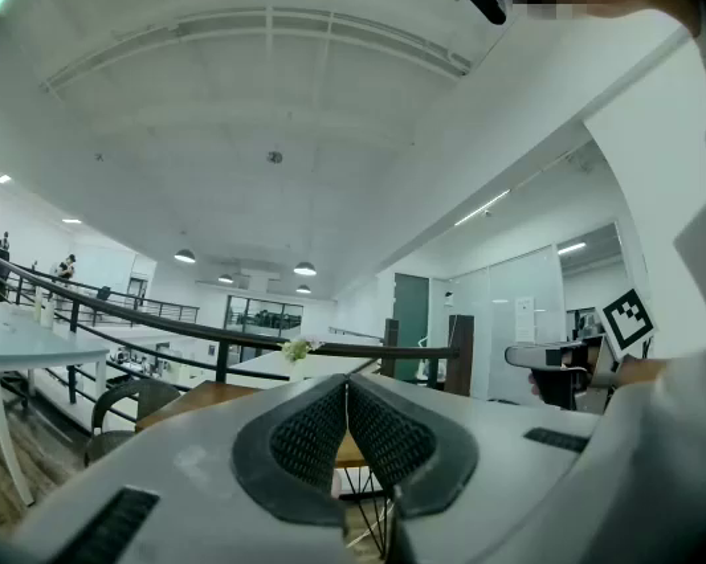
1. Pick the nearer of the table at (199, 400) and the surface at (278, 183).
The table at (199, 400).
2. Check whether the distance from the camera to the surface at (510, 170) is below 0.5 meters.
no
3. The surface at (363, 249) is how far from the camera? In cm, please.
Somewhere near 416.7 centimeters.
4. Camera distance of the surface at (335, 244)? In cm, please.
It's roughly 546.1 centimeters from the lens.
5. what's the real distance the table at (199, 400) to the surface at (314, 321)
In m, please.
Somewhere around 6.678 meters.
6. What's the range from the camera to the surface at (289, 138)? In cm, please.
I'd estimate 238.5 centimeters.
